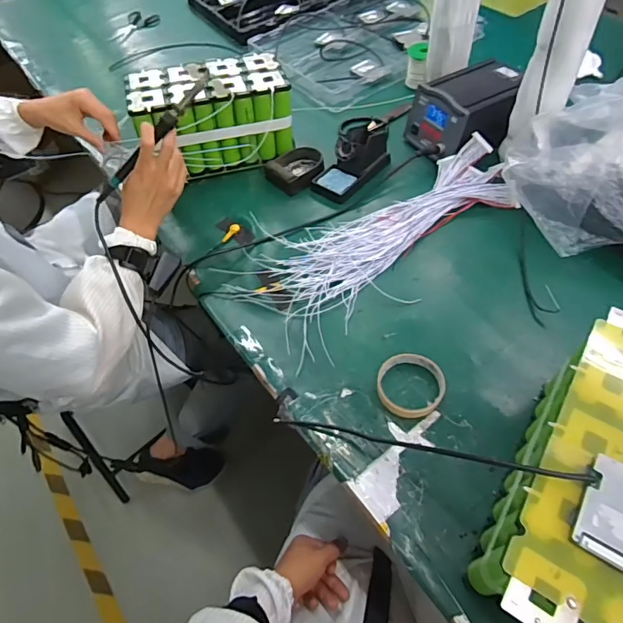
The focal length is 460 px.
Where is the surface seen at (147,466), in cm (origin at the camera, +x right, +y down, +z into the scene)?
(-39.5, 37.3, 111.4)

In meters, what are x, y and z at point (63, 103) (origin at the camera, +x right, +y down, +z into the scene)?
(-0.387, -0.324, 0.723)

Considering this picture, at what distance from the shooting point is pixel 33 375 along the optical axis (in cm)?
54.9

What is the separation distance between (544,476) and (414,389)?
21.4 centimetres

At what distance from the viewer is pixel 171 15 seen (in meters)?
1.28

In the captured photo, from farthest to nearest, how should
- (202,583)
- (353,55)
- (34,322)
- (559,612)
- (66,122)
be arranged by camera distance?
(202,583) → (353,55) → (66,122) → (34,322) → (559,612)

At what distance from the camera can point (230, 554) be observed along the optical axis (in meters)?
1.17

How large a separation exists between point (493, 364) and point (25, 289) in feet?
1.95

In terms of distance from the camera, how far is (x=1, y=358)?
0.52 metres

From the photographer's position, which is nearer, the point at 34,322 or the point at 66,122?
the point at 34,322

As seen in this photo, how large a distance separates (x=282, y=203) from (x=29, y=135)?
43.0 cm

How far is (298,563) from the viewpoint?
61.4 cm

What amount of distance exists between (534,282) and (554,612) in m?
0.45

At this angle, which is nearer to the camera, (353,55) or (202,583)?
(353,55)

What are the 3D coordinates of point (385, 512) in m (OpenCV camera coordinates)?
(0.083, 0.223, 0.514)

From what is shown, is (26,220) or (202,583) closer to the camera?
(202,583)

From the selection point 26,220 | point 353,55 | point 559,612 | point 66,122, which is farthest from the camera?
point 26,220

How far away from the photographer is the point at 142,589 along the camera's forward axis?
3.831ft

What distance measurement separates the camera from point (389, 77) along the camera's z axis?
993 mm

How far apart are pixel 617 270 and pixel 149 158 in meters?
0.68

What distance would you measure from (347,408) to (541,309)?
308 millimetres

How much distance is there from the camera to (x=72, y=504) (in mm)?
1216

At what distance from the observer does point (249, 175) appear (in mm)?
880
